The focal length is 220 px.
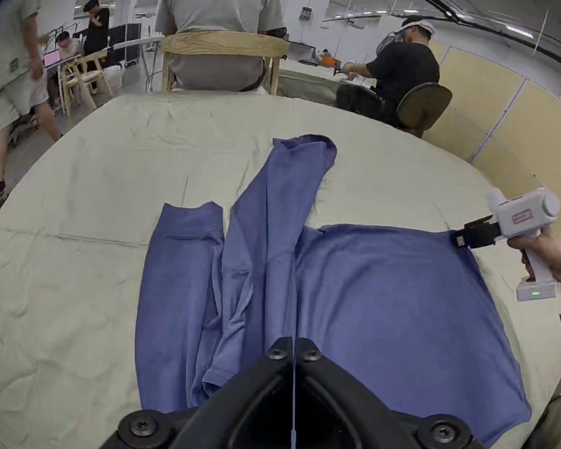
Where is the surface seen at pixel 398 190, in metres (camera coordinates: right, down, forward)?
(0.261, -0.081, 0.434)

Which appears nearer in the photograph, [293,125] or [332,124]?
[293,125]

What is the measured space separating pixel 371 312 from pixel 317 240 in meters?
0.116

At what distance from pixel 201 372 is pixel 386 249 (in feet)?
0.951

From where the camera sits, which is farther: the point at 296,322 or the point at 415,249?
the point at 415,249

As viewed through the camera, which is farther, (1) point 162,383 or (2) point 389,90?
(2) point 389,90

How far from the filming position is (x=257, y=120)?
0.529 metres

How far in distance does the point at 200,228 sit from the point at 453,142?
86.02 inches

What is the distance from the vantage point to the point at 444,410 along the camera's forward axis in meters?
0.141

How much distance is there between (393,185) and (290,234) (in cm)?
30.6

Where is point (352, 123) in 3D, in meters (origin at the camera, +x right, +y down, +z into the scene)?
(0.247, -0.363, 0.693)

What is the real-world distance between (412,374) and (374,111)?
57.96 inches

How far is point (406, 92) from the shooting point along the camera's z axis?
1.033m

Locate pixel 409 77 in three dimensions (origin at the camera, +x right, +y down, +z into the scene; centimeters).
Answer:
(75.2, -92.2, 97.3)

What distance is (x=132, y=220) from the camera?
0.827 feet

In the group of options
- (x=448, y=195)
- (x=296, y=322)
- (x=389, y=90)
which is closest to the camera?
(x=296, y=322)

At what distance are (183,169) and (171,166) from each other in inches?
1.01

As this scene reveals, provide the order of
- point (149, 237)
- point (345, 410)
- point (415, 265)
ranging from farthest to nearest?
point (415, 265) → point (149, 237) → point (345, 410)

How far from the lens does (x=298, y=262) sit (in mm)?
257

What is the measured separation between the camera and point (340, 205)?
1.142 ft

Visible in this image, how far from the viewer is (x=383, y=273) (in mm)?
269

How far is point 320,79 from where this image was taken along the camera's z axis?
1.450m

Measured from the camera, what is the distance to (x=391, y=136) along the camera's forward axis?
724mm
